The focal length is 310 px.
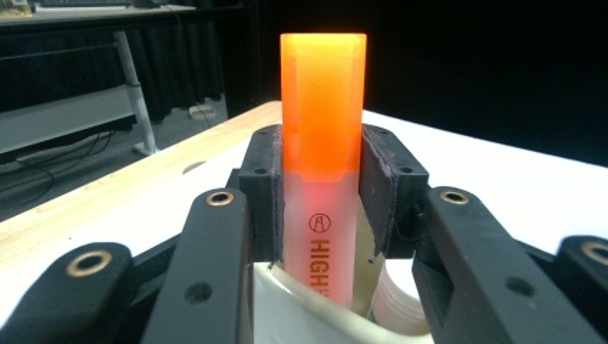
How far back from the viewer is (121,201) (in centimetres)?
32.1

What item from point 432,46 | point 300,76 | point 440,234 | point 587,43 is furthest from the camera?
point 432,46

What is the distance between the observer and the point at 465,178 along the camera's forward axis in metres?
0.346

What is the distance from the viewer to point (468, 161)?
0.378 metres

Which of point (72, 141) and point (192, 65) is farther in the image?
point (192, 65)

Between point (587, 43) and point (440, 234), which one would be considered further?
point (587, 43)

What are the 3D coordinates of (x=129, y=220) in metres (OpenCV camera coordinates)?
(-0.155, 0.042, 0.274)

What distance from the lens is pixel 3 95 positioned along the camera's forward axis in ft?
3.934

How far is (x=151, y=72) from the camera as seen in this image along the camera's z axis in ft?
6.150

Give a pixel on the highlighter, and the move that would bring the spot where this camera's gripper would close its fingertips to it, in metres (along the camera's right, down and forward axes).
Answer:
[321,144], offset (0.001, -0.004, -0.011)

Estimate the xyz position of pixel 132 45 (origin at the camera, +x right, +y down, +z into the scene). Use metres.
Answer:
(-0.961, -0.714, 1.729)

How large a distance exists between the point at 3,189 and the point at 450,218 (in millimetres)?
1916

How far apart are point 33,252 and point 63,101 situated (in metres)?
1.404

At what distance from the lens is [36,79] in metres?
1.267

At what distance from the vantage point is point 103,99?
144.4 centimetres

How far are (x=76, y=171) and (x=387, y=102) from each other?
1.522 metres

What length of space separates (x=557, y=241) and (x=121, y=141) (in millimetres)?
2039

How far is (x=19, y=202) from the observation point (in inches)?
52.27
